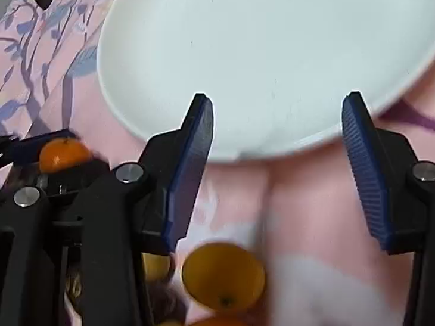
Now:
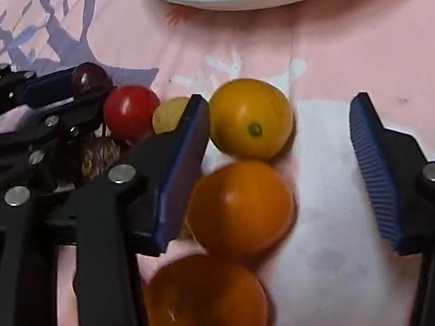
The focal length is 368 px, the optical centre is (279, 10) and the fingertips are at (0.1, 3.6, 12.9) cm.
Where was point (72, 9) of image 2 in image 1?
[51, 95]
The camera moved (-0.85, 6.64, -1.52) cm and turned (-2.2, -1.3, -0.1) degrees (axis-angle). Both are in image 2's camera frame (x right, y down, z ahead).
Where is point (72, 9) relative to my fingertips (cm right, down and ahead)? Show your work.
Same point in image 1: (51, 95)
Lens distortion: too large to triangulate
Estimated depth ≈ 29.9 cm
Right of the camera ≈ -19.1 cm
Down from the camera ≈ -0.1 cm
Offset = (right, down, depth) - fingertips = (-19.1, -0.1, 29.9) - (0.1, 3.6, 12.9) = (-19.2, -3.7, 17.0) cm
If I closed now, would that point be between the fingertips? no
